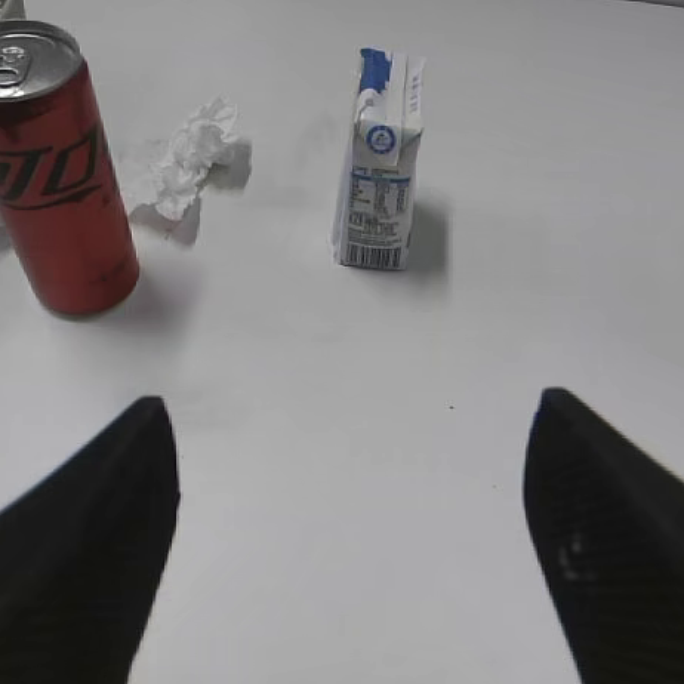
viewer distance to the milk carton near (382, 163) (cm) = 35.8
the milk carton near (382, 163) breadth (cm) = 3.4
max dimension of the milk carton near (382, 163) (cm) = 11.7
